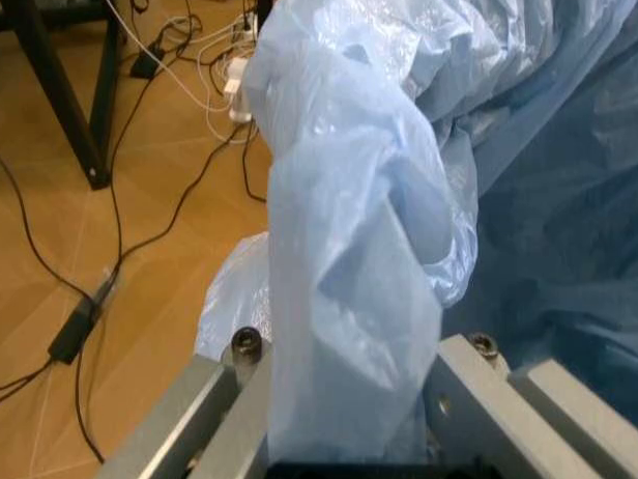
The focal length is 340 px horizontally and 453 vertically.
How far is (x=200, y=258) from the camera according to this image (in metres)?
0.985

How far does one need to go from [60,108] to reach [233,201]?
19.75 inches

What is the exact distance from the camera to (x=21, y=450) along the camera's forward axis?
72.2cm

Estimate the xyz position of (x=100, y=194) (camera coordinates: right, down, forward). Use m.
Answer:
(-0.710, -0.110, 1.080)

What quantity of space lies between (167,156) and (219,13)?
81.0 centimetres

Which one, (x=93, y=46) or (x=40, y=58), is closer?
(x=40, y=58)

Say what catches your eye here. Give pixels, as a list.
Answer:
- bag [358,219]

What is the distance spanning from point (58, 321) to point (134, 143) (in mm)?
540

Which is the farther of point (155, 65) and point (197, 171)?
point (155, 65)

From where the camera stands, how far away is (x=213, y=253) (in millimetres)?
995

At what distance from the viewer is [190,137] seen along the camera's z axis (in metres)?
1.235

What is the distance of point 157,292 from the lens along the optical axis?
0.922m

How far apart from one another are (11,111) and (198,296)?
101.9 centimetres

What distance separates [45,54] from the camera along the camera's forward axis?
2.727ft

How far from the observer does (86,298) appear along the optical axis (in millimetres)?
877

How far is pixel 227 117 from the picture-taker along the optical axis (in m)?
1.299

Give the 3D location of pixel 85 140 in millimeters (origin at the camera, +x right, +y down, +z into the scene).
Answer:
(-694, -220, 984)

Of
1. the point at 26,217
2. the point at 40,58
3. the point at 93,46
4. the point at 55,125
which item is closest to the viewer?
the point at 40,58
